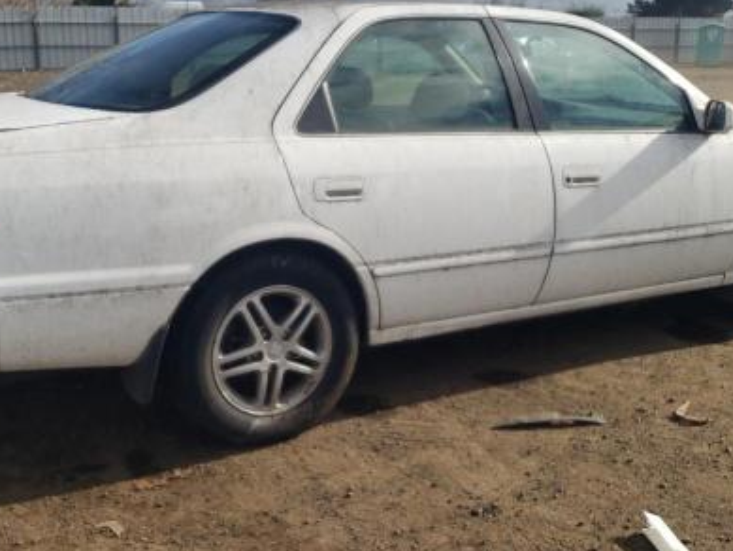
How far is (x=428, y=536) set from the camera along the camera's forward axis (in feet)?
11.0

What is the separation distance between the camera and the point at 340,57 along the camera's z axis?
4.01 metres

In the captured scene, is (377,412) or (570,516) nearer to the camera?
(570,516)

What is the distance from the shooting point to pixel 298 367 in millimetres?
3945

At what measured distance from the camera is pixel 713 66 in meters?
38.2

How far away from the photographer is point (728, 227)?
16.4ft

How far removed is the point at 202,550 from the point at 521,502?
1.08 m

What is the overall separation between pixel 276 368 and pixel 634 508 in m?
1.35

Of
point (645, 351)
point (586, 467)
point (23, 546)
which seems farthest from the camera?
point (645, 351)

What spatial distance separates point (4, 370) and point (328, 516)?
116cm

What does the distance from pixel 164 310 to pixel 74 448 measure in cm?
79

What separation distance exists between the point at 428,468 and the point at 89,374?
167 centimetres

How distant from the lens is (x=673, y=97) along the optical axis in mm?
4880

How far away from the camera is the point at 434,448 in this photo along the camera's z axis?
4028 millimetres

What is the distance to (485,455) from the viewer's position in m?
3.96

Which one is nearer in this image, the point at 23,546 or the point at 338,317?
the point at 23,546

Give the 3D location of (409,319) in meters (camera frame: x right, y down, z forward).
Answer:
(0.17, 0.17, 4.17)

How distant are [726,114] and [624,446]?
5.61ft

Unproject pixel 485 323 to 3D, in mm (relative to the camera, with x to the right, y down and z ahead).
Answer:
(495, 200, 4398)

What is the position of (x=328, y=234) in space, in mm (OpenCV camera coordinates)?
(-138, -148, 3845)

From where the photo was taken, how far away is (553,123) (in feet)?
14.6

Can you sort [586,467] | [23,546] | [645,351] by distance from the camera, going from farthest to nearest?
[645,351] → [586,467] → [23,546]
